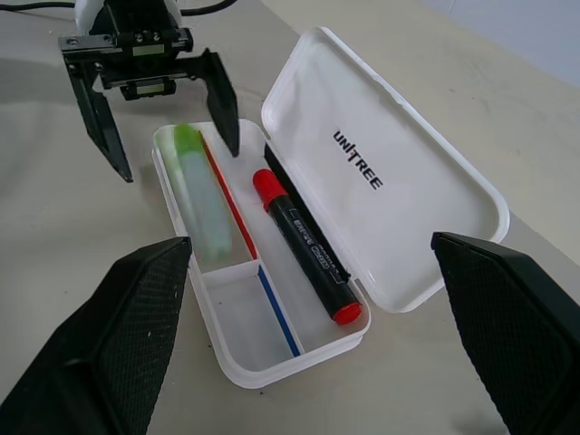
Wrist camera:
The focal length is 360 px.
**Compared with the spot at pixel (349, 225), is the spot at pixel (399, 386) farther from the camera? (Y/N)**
N.

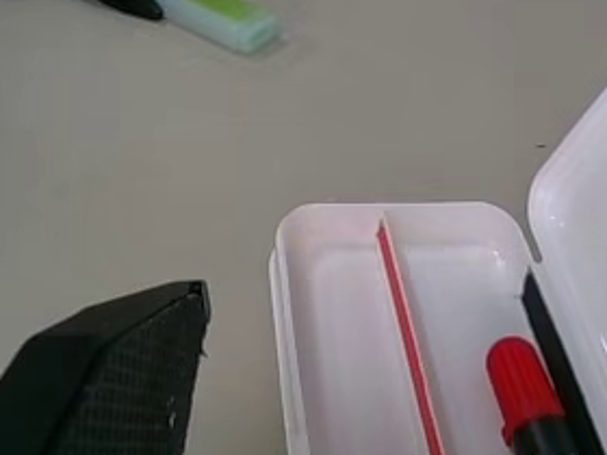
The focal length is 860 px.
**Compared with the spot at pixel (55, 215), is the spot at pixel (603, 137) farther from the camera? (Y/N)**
N.

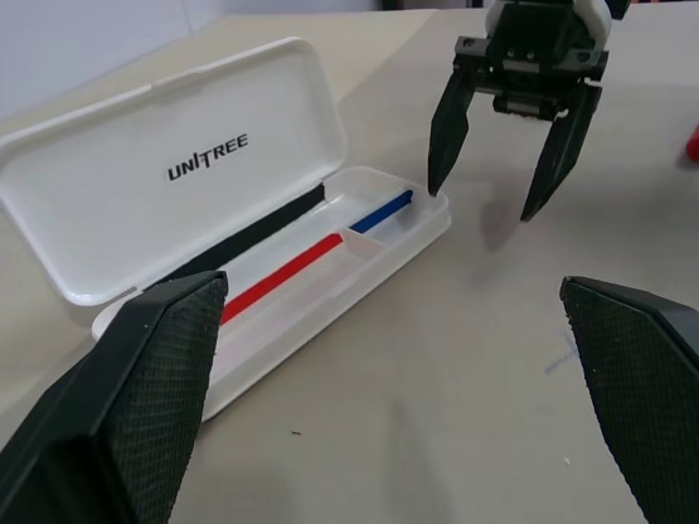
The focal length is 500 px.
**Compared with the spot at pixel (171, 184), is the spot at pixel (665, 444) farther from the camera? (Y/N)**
N.

